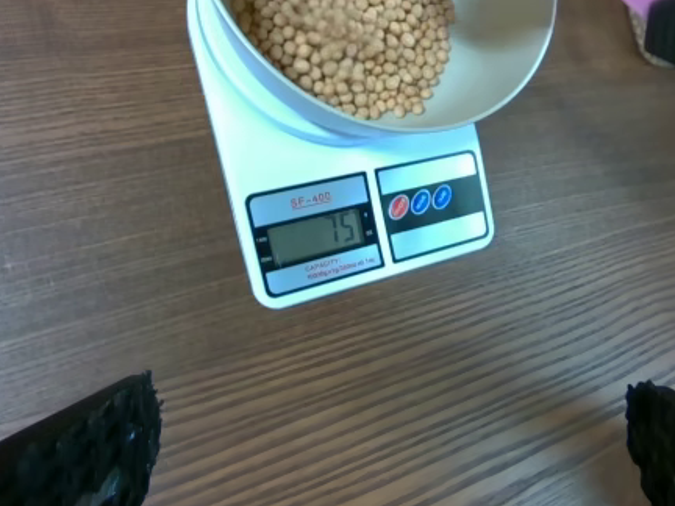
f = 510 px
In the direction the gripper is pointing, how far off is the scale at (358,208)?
~7.5 inches
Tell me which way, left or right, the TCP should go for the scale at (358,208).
Left
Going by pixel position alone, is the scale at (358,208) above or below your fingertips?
Above
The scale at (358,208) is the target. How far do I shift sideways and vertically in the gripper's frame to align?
Left: 1.0 inches, down: 1.7 inches
